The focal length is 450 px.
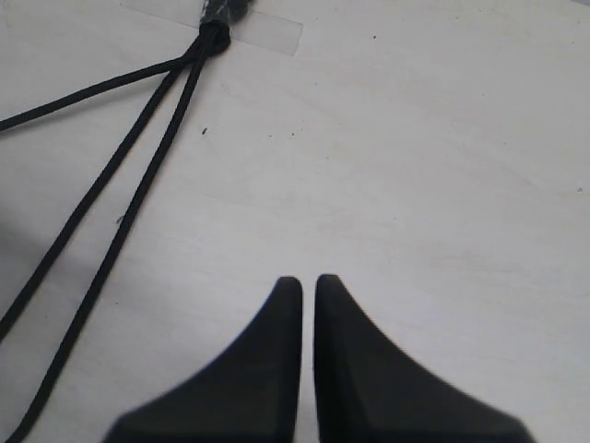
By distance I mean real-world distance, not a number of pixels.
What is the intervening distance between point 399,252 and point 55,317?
0.21 m

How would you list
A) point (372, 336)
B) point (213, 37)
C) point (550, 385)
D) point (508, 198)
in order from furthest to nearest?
point (213, 37) > point (508, 198) > point (550, 385) > point (372, 336)

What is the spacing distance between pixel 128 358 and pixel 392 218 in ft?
0.60

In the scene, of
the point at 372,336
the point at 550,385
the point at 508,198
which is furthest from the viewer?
the point at 508,198

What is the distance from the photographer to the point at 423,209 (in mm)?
304

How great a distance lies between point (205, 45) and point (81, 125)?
10.4 centimetres

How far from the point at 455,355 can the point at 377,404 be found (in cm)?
23.7

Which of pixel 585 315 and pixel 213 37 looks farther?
pixel 213 37

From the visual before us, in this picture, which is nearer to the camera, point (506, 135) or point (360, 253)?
point (360, 253)

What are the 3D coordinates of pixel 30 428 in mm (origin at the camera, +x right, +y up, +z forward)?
(-145, -124, 251)

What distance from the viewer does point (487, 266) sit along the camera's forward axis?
29.1cm

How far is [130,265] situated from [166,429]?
0.821 ft

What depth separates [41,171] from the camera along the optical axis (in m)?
0.31

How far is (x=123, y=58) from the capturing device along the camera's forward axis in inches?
13.37

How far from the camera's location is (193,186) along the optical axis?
0.30 meters

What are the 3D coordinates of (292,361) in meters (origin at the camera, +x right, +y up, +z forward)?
(0.000, -0.027, 0.077)

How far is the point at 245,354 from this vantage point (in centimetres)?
7.7

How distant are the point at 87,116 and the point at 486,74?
29.2cm

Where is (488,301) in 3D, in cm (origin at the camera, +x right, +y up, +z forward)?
(12.0, -6.1, 28.3)

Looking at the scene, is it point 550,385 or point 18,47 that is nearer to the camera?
point 550,385

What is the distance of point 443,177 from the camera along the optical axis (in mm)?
312

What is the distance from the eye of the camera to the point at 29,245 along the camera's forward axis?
28.8 cm

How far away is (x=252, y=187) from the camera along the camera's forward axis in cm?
30.6
